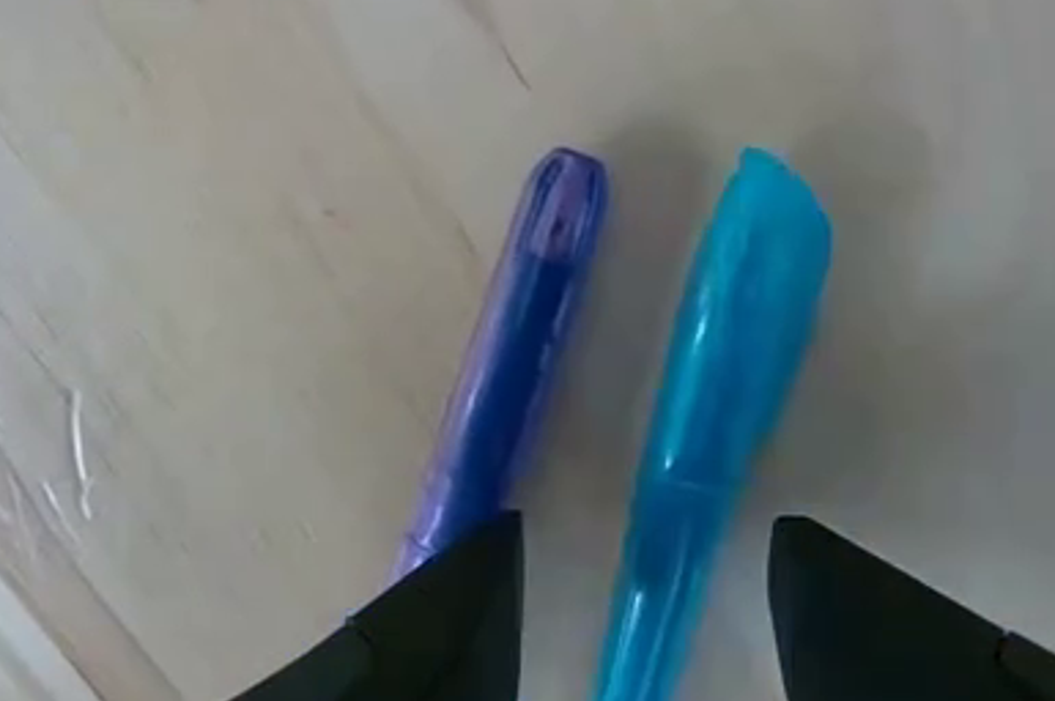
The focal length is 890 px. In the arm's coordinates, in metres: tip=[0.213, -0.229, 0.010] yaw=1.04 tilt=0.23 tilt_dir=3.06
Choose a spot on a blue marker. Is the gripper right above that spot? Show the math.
Blue marker: at (700, 466)
Where the gripper would land: (664, 551)
Offset right in the picture: about 0.005 m
Offset up in the picture: about 0.011 m
Picture right, in the arm's axes = (cos(yaw), sin(yaw)) = (cos(1.04), sin(1.04)) = (0.506, 0.862)
Picture up, in the arm's axes = (-sin(yaw), cos(yaw)) = (-0.862, 0.506)
Move = offset right * picture right + offset up * picture up = 0.005 * (0.506, 0.862) + 0.011 * (-0.862, 0.506) = (-0.007, 0.010) m
Goal = tip + move = (0.213, -0.229) + (-0.007, 0.010) = (0.206, -0.219) m
Length of the move = sqrt((-0.007)^2 + 0.010^2) = 0.012 m
Lined up (within 0.02 m)? 0.012 < 0.02, so yes
